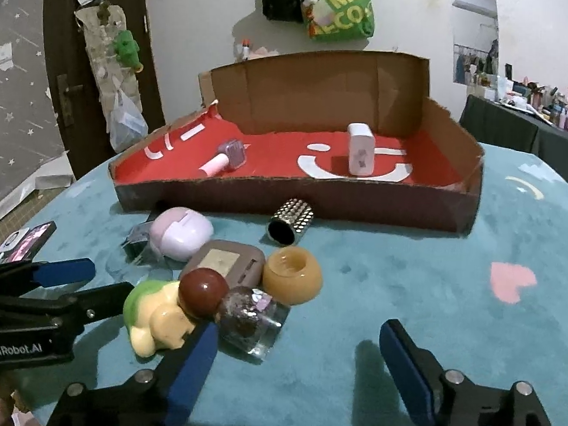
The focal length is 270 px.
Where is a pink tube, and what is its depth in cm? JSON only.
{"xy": [224, 159], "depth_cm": 28.5}
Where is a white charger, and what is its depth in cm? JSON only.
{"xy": [360, 150], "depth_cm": 25.0}
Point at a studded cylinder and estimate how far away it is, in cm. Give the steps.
Pixel: (292, 221)
Edge pixels: (276, 242), (304, 201)
Size in pixels = √((304 - 276)² + (242 - 201)²) = 50 px
Actual size ≈ 3.6 cm
Depth = focal length × actual size / size in pixels = 270 × 3.6 / 50 = 19.4 cm
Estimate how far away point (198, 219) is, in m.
0.19
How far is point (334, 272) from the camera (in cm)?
16.9
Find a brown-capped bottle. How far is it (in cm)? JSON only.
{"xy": [244, 317], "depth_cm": 11.5}
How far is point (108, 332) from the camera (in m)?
0.14
